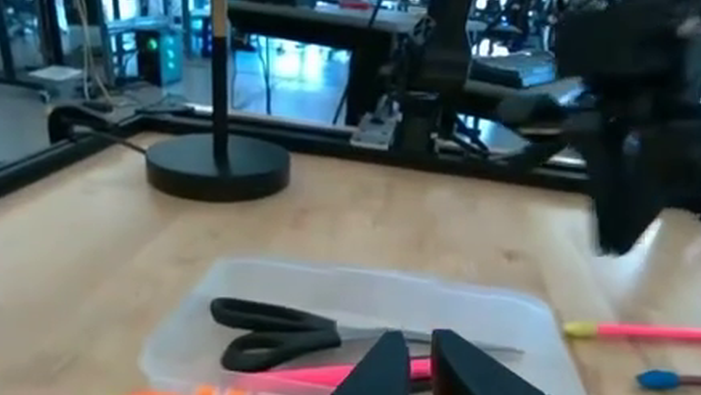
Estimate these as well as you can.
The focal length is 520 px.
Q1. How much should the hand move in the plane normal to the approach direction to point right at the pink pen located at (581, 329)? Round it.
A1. The gripper should go 15 cm right and 13 cm down.

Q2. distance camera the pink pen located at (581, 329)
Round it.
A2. Somewhere near 38 cm.

